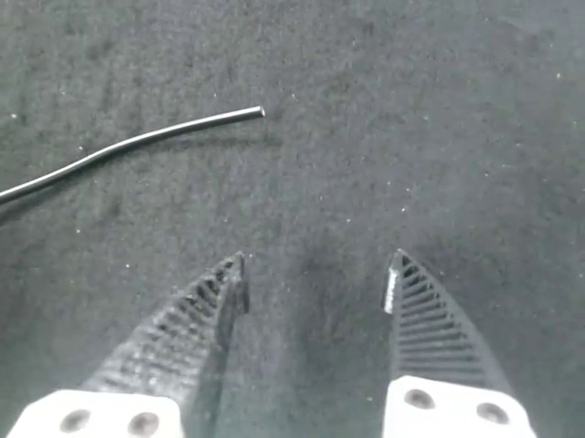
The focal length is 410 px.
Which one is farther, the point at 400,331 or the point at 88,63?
the point at 88,63

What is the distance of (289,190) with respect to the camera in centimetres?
15.9

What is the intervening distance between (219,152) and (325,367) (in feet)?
0.292

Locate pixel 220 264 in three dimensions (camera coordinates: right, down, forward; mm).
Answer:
(-20, 15, 123)

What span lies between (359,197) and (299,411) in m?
0.079

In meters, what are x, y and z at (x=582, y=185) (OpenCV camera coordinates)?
(0.110, -0.010, 0.156)

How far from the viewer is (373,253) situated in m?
0.152

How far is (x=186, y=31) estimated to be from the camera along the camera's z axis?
0.578 ft

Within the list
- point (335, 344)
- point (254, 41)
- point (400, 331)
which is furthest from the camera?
point (254, 41)

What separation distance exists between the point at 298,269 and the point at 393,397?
7.8cm

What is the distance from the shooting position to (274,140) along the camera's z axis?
16.4cm

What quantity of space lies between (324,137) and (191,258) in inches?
2.72

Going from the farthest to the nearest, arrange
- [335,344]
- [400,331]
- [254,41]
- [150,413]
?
[254,41], [335,344], [400,331], [150,413]

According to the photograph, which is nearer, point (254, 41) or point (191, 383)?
point (191, 383)

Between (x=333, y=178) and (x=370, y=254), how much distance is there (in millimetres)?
32

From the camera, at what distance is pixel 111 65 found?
17.4cm

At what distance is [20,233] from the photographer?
16.0 centimetres

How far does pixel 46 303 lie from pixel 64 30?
0.115 meters

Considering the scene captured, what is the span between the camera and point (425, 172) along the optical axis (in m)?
0.159

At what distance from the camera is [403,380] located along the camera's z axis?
0.080 meters

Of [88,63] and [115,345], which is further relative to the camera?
[88,63]

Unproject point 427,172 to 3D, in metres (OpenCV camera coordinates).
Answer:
(0.053, -0.016, 0.159)

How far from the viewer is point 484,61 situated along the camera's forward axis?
6.63 inches
